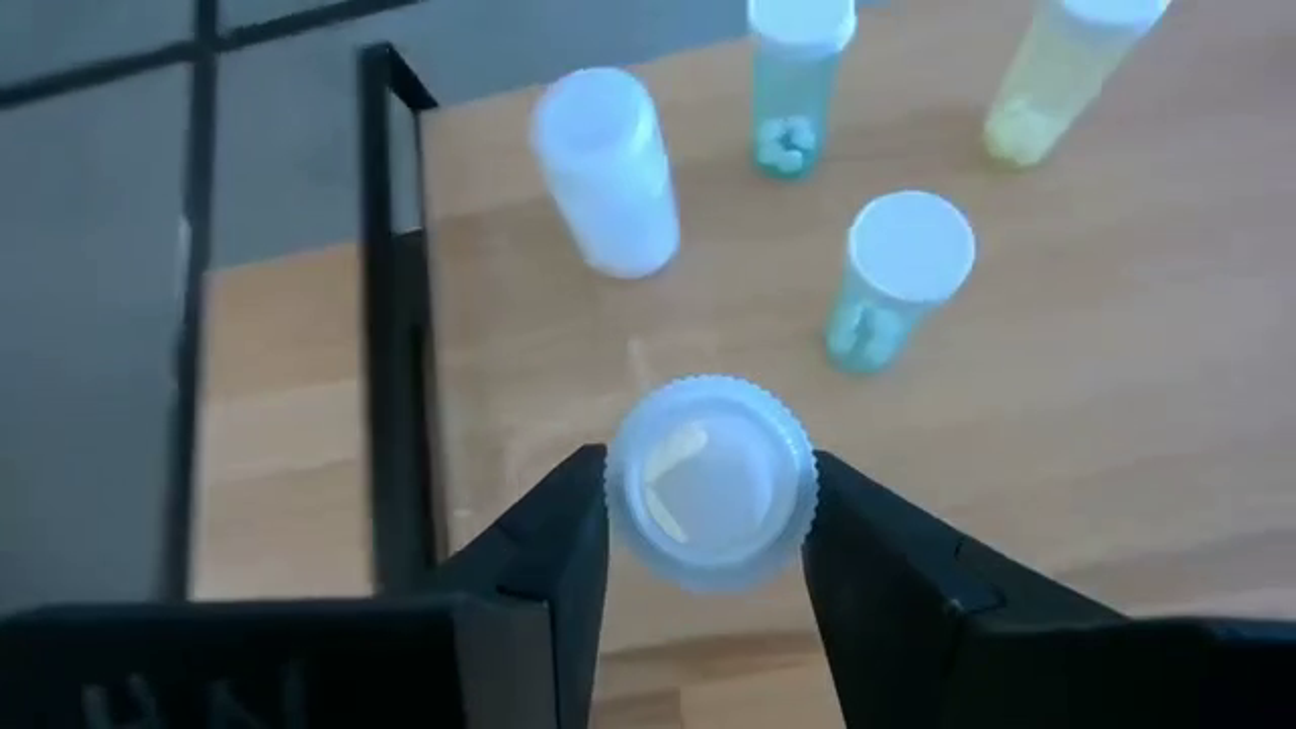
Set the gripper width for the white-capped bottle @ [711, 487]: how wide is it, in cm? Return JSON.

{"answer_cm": 3.1}

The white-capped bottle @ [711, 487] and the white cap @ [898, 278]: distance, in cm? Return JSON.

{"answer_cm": 7.1}

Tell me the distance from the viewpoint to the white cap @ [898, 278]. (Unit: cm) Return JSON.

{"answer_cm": 13.9}

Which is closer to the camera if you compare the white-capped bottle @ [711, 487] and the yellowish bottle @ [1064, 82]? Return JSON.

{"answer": "white-capped bottle"}

